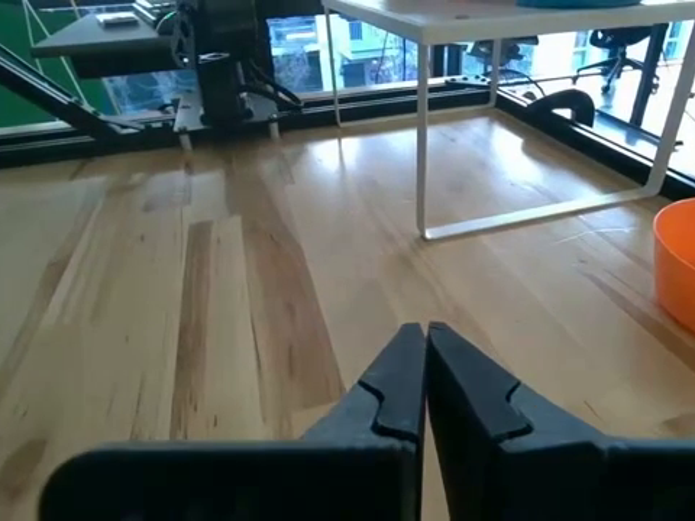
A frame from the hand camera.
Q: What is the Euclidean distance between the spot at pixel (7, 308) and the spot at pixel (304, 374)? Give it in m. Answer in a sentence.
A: I'd say 0.222 m.
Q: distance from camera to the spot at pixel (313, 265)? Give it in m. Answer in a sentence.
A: The camera is 0.355 m from the spot at pixel (313, 265).
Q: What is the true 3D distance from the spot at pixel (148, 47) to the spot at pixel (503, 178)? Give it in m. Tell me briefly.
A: Best guess: 0.755 m.
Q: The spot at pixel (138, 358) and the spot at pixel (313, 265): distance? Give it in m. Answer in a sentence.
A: It's about 0.130 m.
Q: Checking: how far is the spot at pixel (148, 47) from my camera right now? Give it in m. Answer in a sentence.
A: I'd say 0.908 m.
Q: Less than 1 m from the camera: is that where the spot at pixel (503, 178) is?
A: yes
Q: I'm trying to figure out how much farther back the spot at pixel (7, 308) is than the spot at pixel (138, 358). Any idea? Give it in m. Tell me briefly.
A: 0.053 m farther.
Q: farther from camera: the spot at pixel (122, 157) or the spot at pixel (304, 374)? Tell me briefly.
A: The spot at pixel (122, 157), by depth.
